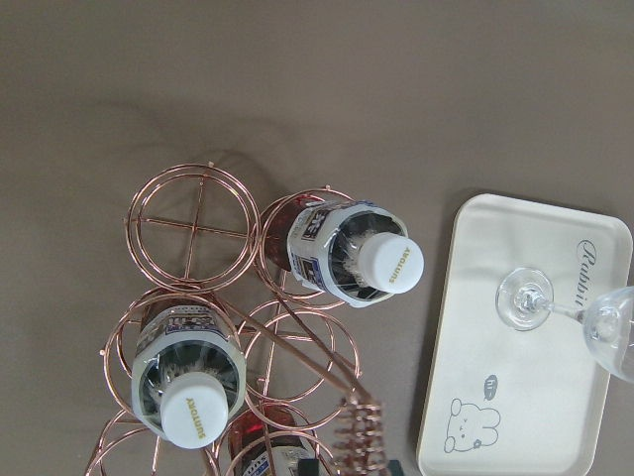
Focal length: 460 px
what depth is the surface at (199, 214) at
(Unit: millimetres) Just the number.
419
what depth is the surface at (72, 213) at
(Unit: millimetres) Just the number.
395
what depth is the surface at (517, 99) at
(Unit: millimetres) Just the number.
483
what depth is the surface at (300, 263) at
(Unit: millimetres) Just the number.
302
what depth is the surface at (509, 300) at
(Unit: millimetres) Just the number.
496
what depth is the surface at (531, 395) at
(Unit: millimetres) Just the number.
513
